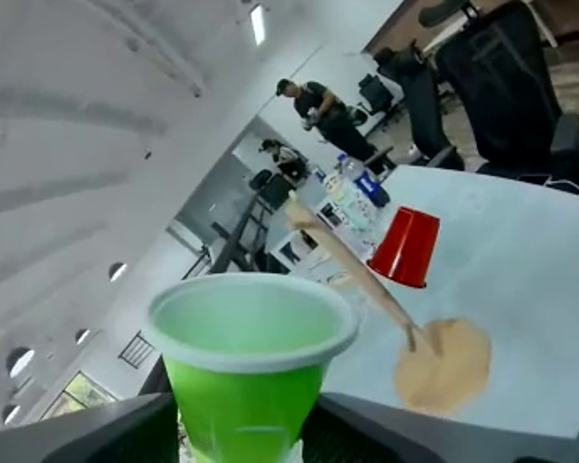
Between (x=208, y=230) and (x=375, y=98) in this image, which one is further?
(x=208, y=230)

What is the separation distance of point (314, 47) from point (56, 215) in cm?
621.0

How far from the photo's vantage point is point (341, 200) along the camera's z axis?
0.87 m

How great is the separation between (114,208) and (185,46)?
14.027 ft

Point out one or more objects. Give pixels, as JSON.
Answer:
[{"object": "upright green cup", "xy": [245, 366]}]

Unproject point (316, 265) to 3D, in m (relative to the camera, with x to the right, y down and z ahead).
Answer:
(0.107, 0.132, 0.999)

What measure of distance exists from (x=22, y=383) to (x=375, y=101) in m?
9.60

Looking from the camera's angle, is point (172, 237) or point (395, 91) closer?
point (395, 91)

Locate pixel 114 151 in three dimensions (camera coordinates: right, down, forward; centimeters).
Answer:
(-333.3, -169.4, 424.8)

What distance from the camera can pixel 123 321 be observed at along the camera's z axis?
6.26m

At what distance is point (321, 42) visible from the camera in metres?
5.08

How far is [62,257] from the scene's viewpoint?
4229 mm

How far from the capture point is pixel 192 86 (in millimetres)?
4728

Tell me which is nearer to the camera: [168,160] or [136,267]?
[168,160]

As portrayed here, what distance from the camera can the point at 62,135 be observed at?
2.69 meters

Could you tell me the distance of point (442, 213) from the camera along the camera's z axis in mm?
640

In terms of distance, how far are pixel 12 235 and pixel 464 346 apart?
4.99 m

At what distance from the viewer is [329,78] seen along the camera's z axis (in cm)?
533.5
